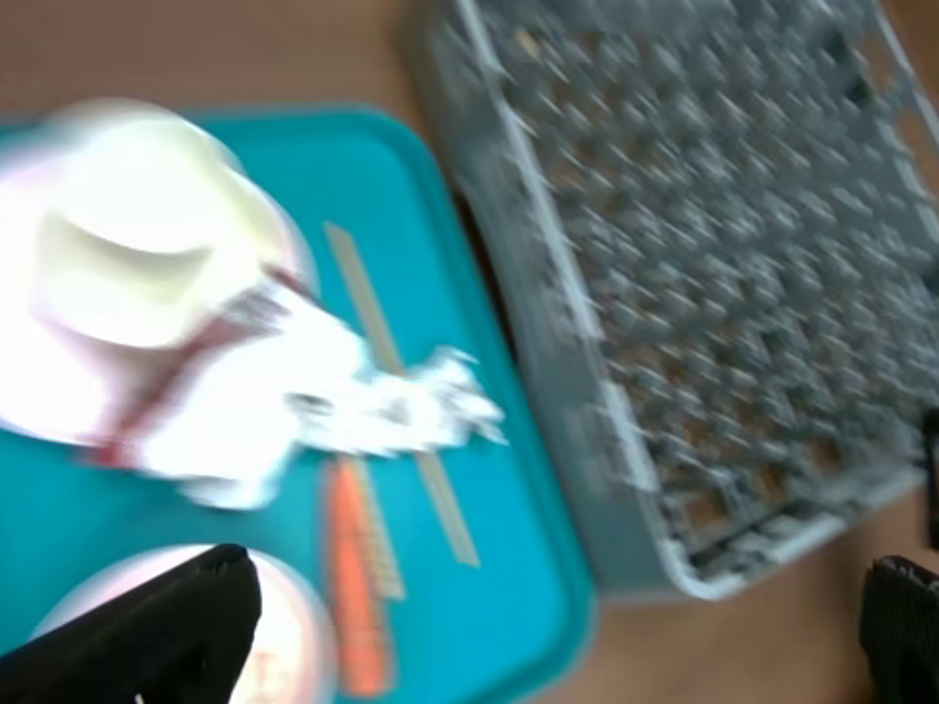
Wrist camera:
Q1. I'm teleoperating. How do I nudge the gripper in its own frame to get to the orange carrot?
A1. 10.2 cm left, 22.2 cm down and 15.7 cm forward.

